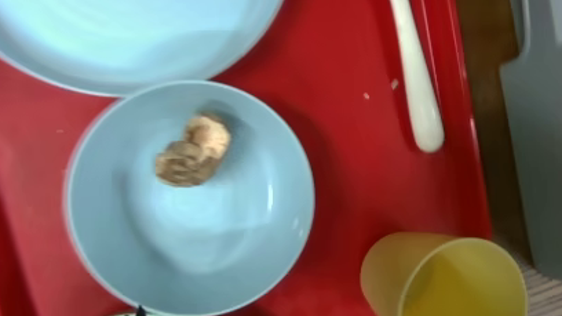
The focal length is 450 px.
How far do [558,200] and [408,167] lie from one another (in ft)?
0.34

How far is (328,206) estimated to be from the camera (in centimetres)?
28.7

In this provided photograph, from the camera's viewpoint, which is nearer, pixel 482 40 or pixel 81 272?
pixel 81 272

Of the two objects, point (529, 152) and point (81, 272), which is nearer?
point (81, 272)

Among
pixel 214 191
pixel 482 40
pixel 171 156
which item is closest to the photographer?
pixel 171 156

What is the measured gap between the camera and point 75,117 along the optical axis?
0.868ft

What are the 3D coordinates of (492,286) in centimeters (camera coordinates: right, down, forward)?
(11.7, 7.1, 23.1)

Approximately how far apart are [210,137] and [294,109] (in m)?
0.07

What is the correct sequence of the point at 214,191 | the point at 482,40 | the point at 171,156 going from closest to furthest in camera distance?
the point at 171,156
the point at 214,191
the point at 482,40

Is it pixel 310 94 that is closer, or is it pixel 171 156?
pixel 171 156

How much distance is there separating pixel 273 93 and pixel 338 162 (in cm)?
5.9

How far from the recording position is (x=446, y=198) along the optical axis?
0.30 m

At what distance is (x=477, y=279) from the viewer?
24.0 centimetres

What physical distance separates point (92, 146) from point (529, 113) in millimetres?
268

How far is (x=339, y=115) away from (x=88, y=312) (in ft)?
0.62

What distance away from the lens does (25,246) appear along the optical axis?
0.855 ft

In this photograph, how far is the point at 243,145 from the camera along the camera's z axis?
27.0cm

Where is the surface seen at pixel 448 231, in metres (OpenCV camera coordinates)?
(0.118, 0.051, 0.300)

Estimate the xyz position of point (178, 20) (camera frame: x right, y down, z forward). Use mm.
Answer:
(-58, -79, 271)

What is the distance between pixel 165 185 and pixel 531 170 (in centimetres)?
24.4

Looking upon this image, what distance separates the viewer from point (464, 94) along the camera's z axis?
28.6 centimetres

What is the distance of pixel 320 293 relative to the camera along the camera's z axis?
0.938 ft

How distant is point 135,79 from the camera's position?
10.34 inches
